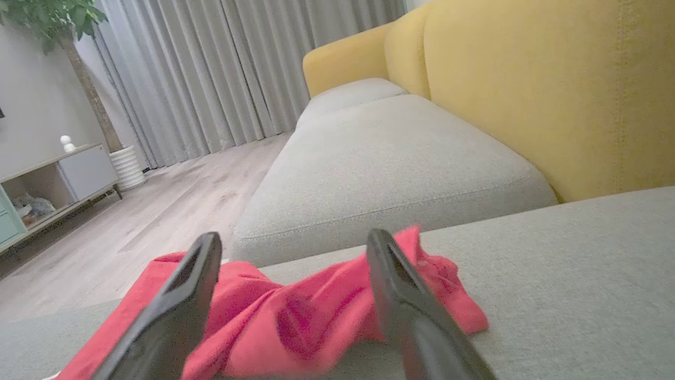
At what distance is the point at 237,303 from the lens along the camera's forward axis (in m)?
0.281

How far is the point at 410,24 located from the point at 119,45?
305.0 centimetres

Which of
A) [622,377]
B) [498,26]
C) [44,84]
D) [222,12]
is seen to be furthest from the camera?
[222,12]

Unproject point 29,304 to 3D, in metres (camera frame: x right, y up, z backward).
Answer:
(-1.290, -0.480, -1.321)

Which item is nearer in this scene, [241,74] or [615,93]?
[615,93]

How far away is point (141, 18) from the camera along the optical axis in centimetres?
327.3

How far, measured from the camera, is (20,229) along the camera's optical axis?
183.7cm

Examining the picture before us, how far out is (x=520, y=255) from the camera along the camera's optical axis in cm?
35.0

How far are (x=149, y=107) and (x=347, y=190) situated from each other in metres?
3.561

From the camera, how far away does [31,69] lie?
253.2 cm

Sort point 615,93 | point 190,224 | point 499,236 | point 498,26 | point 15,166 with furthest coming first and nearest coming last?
point 15,166
point 190,224
point 498,26
point 615,93
point 499,236

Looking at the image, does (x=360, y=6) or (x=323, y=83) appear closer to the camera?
(x=323, y=83)

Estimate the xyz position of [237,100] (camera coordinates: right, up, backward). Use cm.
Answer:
(-99.1, 88.6, -352.9)

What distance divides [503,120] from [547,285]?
22.61 inches

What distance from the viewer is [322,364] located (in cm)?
22.8

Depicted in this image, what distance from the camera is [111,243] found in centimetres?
179.1

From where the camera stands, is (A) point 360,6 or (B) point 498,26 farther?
(A) point 360,6

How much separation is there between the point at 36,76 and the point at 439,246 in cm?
339.7

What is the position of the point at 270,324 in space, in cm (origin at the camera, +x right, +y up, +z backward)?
(-4.5, -9.1, -23.5)

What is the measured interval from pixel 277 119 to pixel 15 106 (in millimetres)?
2128

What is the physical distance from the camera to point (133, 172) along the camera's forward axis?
3.013m

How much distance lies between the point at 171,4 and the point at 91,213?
2.053 metres

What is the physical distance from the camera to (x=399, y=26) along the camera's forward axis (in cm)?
190.6
